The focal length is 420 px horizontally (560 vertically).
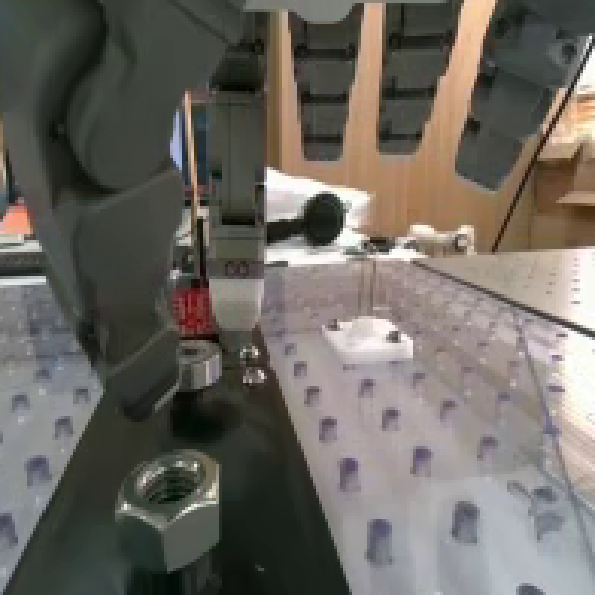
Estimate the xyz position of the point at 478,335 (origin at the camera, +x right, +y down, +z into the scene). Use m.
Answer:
(0.102, 0.016, 0.234)

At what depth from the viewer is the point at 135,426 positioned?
0.138m

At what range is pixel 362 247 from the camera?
3.190 ft

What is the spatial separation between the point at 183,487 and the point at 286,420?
0.058 meters

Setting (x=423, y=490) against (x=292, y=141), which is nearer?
(x=423, y=490)

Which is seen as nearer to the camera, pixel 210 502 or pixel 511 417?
pixel 210 502

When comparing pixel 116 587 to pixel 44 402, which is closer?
pixel 116 587

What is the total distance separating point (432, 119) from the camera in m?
2.696

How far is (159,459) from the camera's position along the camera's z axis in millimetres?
87

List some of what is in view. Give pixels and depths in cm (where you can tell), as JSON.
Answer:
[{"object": "bearing", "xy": [198, 365], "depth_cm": 14.0}, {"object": "hex nut", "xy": [171, 502]}]

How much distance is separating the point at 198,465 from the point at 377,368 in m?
0.126

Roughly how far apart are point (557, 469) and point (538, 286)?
0.813 ft

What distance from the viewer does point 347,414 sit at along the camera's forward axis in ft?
0.524

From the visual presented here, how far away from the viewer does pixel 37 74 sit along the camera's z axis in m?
0.062

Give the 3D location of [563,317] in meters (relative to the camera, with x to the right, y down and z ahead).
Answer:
(0.169, 0.009, 0.262)

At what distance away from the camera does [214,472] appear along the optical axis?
0.272 ft

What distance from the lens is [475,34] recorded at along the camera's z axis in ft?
8.871

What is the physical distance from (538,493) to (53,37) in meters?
0.138
